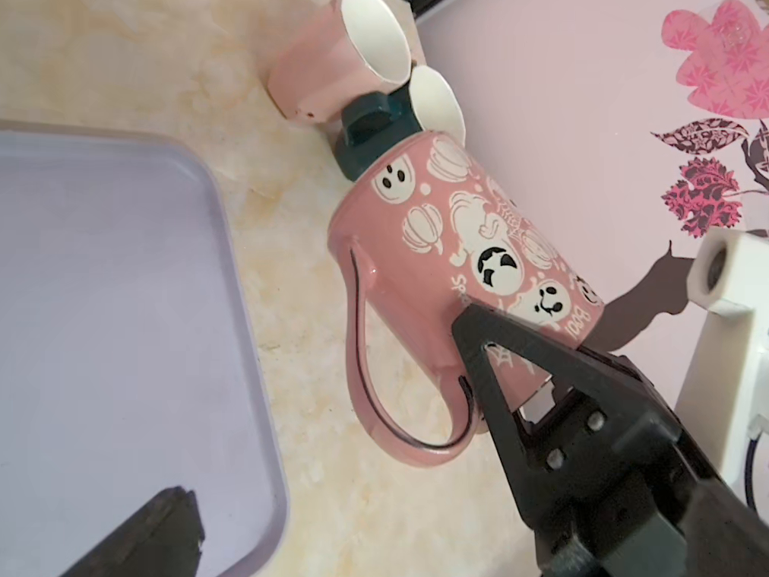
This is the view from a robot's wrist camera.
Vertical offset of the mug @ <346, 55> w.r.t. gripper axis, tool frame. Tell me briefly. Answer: Roughly 2.1 centimetres up.
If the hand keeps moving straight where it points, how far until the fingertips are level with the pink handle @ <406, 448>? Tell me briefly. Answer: 8.0 centimetres ahead.
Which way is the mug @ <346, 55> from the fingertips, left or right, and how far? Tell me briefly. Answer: Roughly 7.0 centimetres to the left.
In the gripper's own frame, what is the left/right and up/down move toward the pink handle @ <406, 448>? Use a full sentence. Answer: It's 1.1 centimetres to the left and 7.4 centimetres down in the gripper's frame.
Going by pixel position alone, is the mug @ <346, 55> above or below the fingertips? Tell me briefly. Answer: The mug @ <346, 55> appears above the fingertips in the image.
